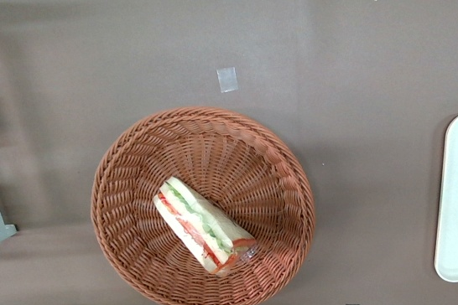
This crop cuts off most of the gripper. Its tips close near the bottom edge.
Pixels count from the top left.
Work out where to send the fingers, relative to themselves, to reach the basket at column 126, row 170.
left by 18.1 cm; up by 3.5 cm; forward by 28.4 cm
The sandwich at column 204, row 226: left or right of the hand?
left
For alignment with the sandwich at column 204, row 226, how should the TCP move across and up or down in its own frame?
left by 6.6 cm; down by 2.7 cm
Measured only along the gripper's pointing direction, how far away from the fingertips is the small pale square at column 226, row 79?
approx. 30.8 cm
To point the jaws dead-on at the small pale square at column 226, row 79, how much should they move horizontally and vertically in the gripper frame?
left by 4.6 cm; up by 15.7 cm
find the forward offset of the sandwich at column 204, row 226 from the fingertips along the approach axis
approx. 22.5 cm
